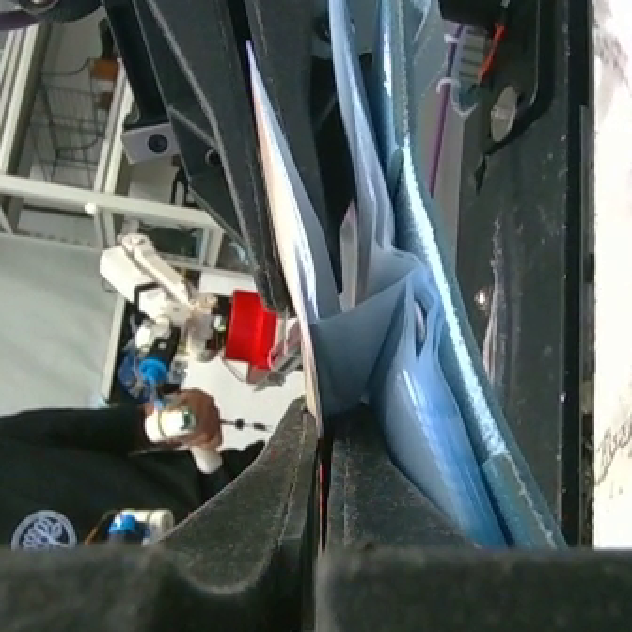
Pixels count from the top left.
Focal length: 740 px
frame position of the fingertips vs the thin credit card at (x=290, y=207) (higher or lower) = lower
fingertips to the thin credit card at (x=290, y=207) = 4.3 centimetres
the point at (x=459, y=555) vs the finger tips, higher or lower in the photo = lower
